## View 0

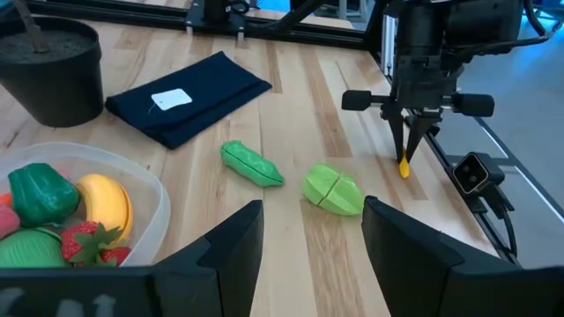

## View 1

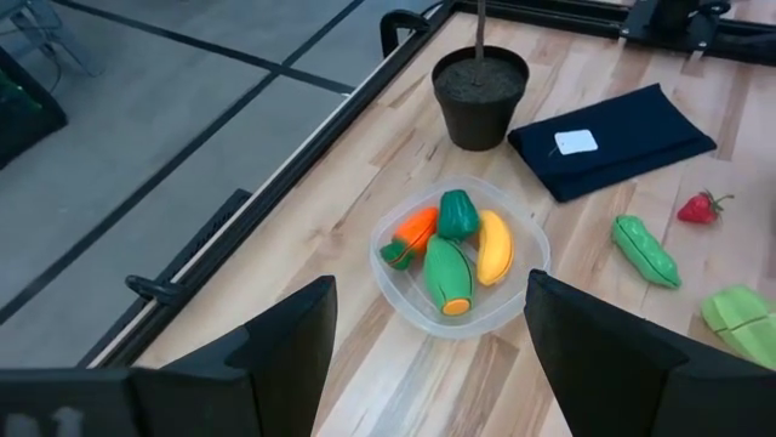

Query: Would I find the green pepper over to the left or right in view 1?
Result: right
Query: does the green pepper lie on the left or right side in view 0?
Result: left
